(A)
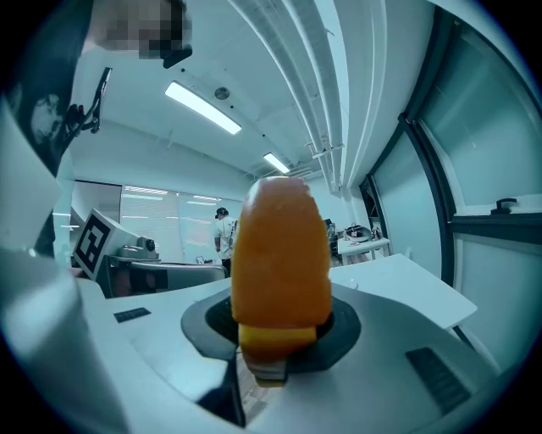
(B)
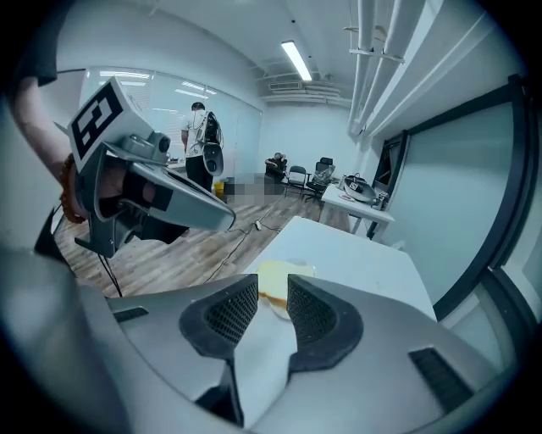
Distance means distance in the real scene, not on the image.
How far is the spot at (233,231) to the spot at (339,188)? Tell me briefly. Roughly 1.44 metres in a straight line.
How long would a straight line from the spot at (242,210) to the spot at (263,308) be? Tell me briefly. Straight line: 2.10 metres.
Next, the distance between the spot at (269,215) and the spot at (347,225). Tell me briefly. About 1.54 metres apart.
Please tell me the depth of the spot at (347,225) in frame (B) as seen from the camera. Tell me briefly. Maybe 2.31 metres.
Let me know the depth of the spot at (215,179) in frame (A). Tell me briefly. The depth is 3.38 metres.
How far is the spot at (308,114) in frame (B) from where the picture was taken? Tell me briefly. 3.20 metres from the camera.
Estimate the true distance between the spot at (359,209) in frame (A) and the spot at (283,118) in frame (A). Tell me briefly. It's about 2.79 metres.
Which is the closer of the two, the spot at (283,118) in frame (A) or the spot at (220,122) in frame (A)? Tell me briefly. The nearer one is the spot at (220,122) in frame (A).
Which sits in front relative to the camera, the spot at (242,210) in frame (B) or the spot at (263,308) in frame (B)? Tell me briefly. The spot at (263,308) in frame (B) is nearer.
